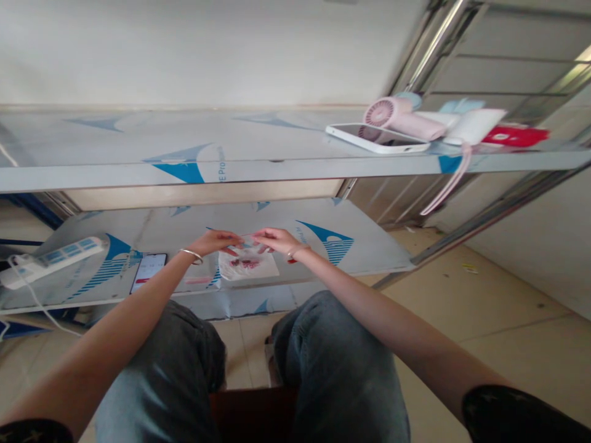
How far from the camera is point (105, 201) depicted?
0.648 m

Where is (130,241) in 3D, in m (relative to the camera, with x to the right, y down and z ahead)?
(-0.547, 0.092, 0.545)

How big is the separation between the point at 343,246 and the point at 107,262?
753mm

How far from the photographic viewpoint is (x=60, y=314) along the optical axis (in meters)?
0.544

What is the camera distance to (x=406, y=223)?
1.783 metres

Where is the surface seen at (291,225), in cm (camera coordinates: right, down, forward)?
(-2.2, 1.9, 77.3)

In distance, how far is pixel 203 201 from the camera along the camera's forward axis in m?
0.793

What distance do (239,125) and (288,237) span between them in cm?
33.8

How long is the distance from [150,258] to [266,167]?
1.802 feet

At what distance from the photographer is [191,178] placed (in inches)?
8.11

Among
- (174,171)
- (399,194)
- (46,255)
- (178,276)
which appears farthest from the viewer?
(399,194)

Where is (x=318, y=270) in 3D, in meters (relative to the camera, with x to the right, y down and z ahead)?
(0.034, 0.111, 0.356)

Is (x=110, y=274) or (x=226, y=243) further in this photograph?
(x=110, y=274)

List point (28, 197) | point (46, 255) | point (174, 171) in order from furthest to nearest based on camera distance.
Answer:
point (28, 197)
point (46, 255)
point (174, 171)

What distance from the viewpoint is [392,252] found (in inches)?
28.68

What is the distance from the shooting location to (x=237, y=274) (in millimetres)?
547

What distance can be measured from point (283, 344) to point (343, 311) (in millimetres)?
256

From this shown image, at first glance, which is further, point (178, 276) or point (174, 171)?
point (178, 276)

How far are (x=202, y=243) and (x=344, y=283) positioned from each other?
0.260m

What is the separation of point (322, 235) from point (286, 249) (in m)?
0.390

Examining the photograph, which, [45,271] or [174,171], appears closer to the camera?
[174,171]

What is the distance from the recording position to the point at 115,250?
0.511 m

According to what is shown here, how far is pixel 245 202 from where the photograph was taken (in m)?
0.855
